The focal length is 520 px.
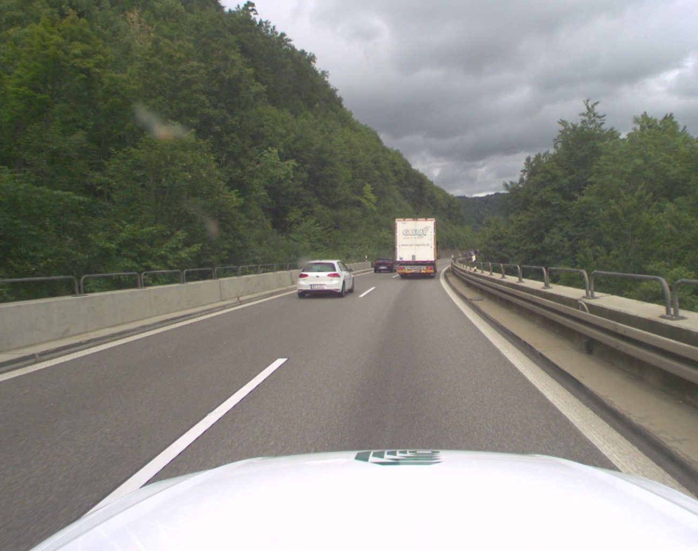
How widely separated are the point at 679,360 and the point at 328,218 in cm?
6207

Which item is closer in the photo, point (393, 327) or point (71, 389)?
point (71, 389)

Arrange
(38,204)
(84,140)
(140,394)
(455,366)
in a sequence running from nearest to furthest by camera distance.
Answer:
(140,394) → (455,366) → (38,204) → (84,140)

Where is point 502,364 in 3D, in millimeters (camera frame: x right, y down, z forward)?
(2146, 1213, 7045)

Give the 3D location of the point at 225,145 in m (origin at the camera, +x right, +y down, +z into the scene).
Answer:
(-6.14, -6.53, 26.57)

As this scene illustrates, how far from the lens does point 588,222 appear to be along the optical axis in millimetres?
46145

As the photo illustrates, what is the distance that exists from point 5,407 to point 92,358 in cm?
274

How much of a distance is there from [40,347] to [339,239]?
61.4 meters

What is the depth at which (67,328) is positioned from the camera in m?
10.1

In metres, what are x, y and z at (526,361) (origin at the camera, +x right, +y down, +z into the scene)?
(2.54, 1.20, 7.19)

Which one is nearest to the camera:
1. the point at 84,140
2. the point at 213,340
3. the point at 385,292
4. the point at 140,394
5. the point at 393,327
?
the point at 140,394

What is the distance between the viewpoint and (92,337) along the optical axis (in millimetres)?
9807

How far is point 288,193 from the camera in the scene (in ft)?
220

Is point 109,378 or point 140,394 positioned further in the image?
point 109,378

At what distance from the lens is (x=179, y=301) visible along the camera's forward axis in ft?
48.2

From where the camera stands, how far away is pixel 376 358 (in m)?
7.74

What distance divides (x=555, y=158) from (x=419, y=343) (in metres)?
56.9

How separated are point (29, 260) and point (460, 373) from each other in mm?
14955

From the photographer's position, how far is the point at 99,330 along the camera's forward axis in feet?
35.4

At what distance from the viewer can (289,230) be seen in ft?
214

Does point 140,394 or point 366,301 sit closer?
point 140,394

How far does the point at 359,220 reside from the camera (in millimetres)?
74489

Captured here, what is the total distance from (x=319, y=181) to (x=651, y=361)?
7044 centimetres
